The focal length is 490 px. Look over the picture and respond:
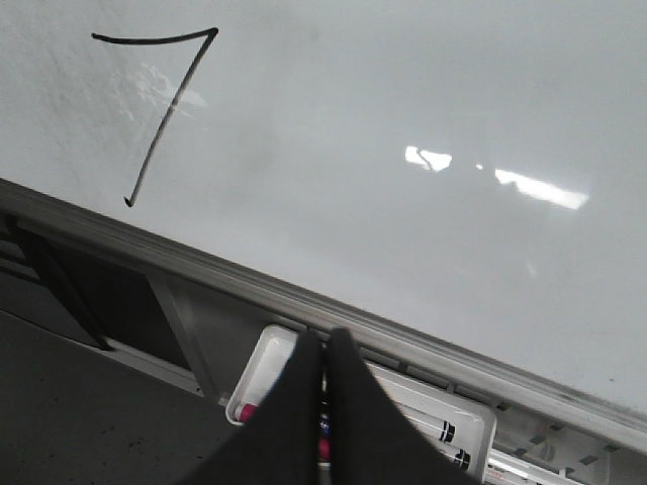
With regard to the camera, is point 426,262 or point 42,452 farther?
point 42,452

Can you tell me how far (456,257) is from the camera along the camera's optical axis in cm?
25.6

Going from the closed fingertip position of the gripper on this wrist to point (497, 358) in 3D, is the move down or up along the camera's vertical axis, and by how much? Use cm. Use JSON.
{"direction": "down", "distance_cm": 3.4}

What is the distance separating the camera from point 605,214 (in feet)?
0.767

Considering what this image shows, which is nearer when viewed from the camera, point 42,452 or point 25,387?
point 42,452

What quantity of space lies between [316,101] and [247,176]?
5.7cm

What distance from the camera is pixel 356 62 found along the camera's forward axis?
0.249 m

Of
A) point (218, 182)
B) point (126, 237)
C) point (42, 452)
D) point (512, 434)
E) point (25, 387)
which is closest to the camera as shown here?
point (218, 182)

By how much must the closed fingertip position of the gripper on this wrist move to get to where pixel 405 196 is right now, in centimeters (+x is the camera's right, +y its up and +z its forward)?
(4.0, 5.0, 13.9)

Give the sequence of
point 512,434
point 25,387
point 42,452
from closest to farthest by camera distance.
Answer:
1. point 512,434
2. point 42,452
3. point 25,387

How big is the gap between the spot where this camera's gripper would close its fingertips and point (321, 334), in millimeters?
166

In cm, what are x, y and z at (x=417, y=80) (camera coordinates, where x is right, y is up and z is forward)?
(4.4, 7.4, 24.3)

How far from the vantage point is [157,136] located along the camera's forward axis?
0.287 m

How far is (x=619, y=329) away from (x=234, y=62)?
9.35 inches

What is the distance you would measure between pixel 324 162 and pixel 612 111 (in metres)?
0.137

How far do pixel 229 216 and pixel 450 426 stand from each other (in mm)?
243

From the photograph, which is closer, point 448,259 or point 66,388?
point 448,259

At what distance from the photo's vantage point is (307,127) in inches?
10.34

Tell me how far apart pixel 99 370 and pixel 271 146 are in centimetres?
101.8

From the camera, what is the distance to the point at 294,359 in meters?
0.096

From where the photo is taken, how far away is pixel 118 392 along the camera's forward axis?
107.2 cm

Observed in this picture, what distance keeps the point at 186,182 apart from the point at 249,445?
9.34 inches

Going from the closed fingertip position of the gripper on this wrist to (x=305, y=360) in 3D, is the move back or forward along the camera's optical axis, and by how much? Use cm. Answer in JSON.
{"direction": "back", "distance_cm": 2.2}

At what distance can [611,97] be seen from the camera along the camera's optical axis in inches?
8.78

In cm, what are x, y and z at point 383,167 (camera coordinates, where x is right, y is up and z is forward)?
(2.9, 3.4, 25.6)

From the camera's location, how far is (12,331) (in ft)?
3.769

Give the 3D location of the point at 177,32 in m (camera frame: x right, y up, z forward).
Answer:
(-0.081, 0.108, 0.271)
